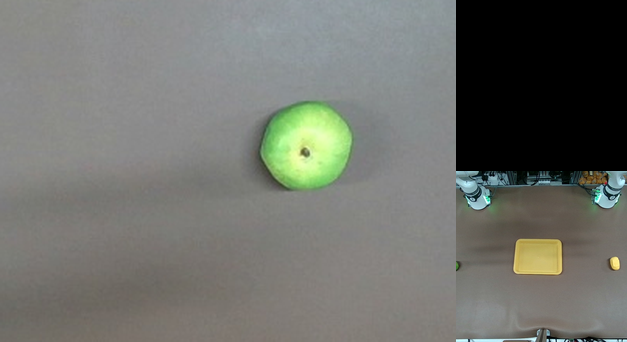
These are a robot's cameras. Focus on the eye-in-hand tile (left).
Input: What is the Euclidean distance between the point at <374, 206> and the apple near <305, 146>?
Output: Best guess: 11.8 centimetres.
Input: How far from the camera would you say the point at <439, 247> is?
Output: Somewhere near 59.4 centimetres.
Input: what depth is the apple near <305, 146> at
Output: I'd say 51.6 centimetres.
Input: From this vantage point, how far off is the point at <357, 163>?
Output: Around 58.4 centimetres.
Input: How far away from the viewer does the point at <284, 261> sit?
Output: Looks like 59.9 centimetres.
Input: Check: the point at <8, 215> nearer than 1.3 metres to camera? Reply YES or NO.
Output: YES
